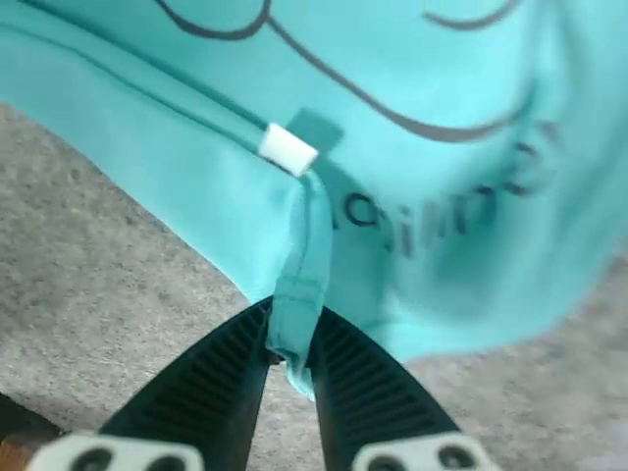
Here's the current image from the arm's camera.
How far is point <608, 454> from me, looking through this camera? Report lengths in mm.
Approximately 213mm.
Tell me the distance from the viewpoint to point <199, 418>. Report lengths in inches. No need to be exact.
3in from the camera.
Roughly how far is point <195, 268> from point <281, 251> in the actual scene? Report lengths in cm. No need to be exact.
My estimate is 5cm.
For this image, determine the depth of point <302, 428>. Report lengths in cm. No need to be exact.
The camera is 22cm from point <302, 428>.
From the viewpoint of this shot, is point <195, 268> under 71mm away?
No
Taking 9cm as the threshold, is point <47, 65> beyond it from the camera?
Yes
